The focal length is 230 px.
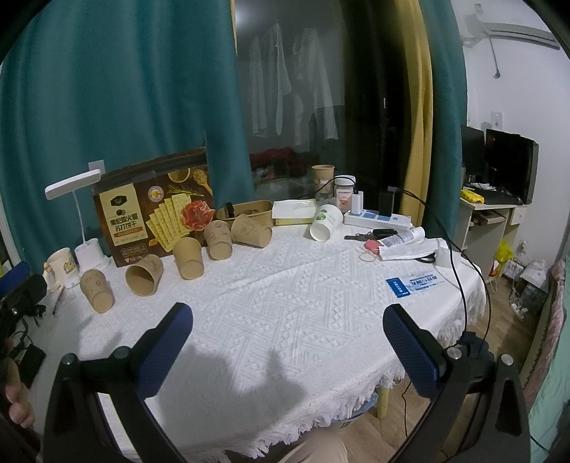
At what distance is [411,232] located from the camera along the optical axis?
20.48 inches

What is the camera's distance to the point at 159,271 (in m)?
0.454

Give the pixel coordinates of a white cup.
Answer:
(325, 222)

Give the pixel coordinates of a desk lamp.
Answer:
(78, 213)

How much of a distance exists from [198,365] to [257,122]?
1.219 metres

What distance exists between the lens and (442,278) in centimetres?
38.9

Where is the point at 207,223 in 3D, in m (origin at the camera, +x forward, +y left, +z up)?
(0.599, 0.213, 0.023)

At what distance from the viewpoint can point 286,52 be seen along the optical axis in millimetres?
1046

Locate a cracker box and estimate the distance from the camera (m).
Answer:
(151,217), 0.527 m

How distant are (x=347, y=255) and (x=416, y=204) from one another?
2.315 feet

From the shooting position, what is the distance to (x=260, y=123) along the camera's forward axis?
1.195 metres

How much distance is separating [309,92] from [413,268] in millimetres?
1267

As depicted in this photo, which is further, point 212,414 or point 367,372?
point 367,372

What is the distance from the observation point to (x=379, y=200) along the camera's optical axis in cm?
62.5

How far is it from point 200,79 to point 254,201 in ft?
1.413

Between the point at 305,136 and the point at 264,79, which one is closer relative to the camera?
the point at 264,79

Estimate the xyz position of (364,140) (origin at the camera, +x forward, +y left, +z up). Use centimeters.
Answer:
(118.4, -45.8, 53.2)

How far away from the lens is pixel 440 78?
660 mm

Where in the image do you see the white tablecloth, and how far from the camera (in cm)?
(283, 305), 39.0 cm

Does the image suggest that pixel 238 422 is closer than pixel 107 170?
Yes

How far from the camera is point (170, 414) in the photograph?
19.5cm
